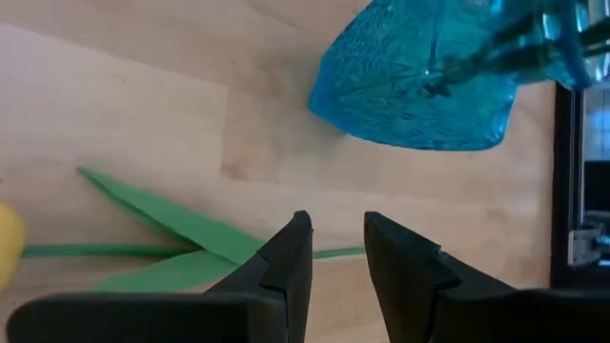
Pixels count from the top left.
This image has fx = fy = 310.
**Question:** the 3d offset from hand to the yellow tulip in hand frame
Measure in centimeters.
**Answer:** 10.3 centimeters to the left, 0.8 centimeters up, 1.2 centimeters back.

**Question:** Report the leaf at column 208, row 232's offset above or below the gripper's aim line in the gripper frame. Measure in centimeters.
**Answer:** 2.2 centimeters down.

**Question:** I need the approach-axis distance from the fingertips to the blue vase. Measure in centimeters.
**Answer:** Approximately 3.5 centimeters.

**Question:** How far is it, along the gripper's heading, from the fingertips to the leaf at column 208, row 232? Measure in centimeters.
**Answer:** Approximately 3.3 centimeters.

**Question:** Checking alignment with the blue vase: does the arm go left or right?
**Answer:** Right.

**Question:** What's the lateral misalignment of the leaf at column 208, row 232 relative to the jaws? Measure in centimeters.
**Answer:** 5.8 centimeters to the left.

